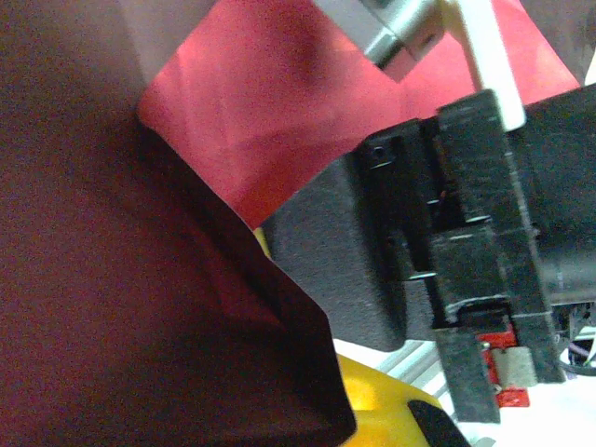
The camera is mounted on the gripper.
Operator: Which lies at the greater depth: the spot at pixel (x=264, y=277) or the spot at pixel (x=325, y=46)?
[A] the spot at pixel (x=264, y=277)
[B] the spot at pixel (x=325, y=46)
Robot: B
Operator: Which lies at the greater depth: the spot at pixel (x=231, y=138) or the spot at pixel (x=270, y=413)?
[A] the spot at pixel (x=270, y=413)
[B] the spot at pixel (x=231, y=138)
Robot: B
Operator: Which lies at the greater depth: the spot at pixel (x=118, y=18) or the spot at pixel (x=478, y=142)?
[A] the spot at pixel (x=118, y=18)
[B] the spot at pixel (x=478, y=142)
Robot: A
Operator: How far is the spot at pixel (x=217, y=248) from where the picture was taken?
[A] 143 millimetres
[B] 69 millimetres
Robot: A
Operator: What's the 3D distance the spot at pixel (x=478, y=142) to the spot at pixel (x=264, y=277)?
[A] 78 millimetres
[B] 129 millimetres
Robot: A
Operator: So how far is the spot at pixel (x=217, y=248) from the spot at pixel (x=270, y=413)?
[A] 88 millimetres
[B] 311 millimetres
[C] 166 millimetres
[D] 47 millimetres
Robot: A
